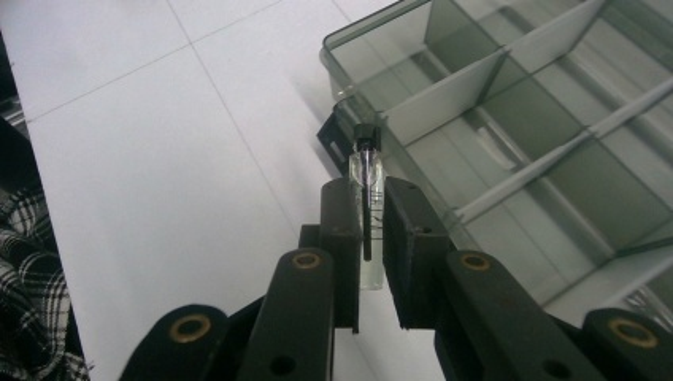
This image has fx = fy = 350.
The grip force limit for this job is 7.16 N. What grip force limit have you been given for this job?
7.16 N

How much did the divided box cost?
I can't tell its price from the photo.

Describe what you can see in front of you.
My black gripper fingers are around a small clear vial with a black top. Beside it is a transparent box split into compartments, on a white surface with thin lines. Some black and white checked fabric shows at the left edge.

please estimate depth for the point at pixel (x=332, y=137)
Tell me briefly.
I'd estimate 7 in.

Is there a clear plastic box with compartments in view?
Yes, there is.

